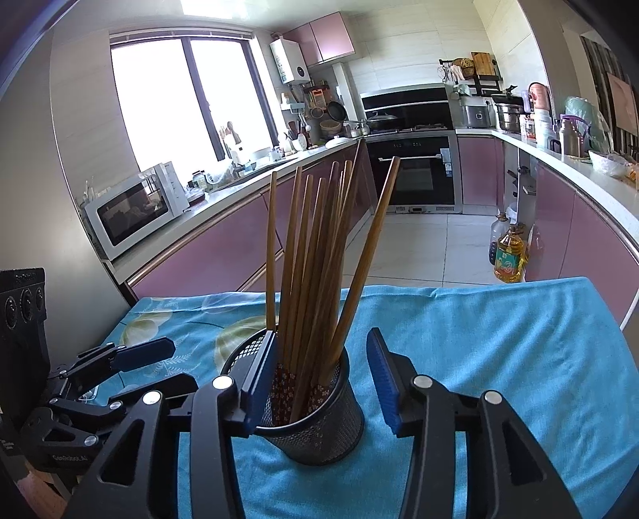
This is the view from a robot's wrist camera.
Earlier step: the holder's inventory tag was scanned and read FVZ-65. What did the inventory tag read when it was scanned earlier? The inventory tag read FVZ-65.
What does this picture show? It shows a black mesh holder full of wooden chopsticks on a blue cloth, with black gripper jaws in front and a kitchen behind.
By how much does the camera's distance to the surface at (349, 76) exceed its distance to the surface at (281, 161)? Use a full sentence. Seen from the camera, the surface at (349, 76) lies further off than the surface at (281, 161) by about 290 mm.
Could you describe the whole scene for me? A black mesh cup of wooden chopsticks stands on a blue tablecloth, with black robotic gripper parts reaching in from both sides. Behind it is a kitchen with mauve cabinets, pale countertops and a built-in oven. Bright light comes through a window above the left counter, where a microwave sits.
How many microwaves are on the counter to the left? There is one microwave on the left counter.
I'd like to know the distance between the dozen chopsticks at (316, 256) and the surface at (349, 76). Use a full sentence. Taking depth into account, the dozen chopsticks at (316, 256) and the surface at (349, 76) are 2899 mm apart.
